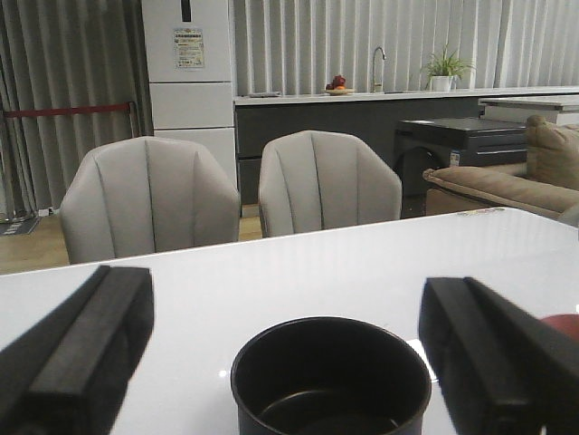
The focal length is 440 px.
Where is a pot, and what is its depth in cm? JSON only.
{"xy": [331, 376], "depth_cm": 46.6}
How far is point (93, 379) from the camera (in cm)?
7.6
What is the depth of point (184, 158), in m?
1.339
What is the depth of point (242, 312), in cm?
65.0
